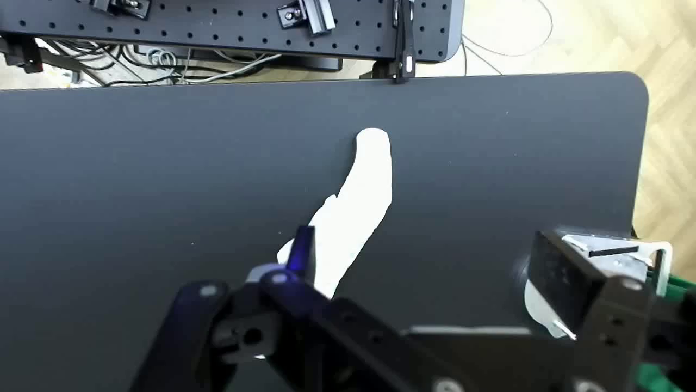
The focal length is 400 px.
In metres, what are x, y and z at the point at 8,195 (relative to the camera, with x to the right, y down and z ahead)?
(-0.430, -0.003, 0.502)

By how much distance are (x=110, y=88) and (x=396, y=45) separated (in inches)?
14.51

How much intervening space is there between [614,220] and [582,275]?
69.1cm

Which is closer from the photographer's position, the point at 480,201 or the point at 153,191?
the point at 153,191

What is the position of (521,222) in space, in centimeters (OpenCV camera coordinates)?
(28.3, 4.0, 66.0)

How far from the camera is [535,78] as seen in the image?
0.61 m

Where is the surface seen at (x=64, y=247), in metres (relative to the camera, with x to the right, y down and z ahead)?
(-0.379, 0.066, 0.530)

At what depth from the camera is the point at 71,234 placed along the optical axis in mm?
528

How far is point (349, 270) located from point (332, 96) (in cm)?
26.2

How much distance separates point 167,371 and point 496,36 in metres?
1.71

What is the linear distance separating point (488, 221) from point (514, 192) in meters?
0.06

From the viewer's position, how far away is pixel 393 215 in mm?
611

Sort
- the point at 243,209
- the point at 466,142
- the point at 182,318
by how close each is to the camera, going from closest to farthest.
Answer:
the point at 182,318 < the point at 243,209 < the point at 466,142

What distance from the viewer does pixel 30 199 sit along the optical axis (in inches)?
20.02

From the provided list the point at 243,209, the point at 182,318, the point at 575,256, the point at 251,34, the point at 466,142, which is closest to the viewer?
the point at 182,318

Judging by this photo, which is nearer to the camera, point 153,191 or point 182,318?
point 182,318

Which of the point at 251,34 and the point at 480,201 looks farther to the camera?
the point at 480,201

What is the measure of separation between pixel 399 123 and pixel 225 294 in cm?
50.2

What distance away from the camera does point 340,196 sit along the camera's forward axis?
576mm

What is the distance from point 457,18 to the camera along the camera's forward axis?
574 millimetres

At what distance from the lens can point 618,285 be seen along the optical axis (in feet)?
0.38

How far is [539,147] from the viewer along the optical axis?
634 millimetres

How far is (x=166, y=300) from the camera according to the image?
1.877 feet
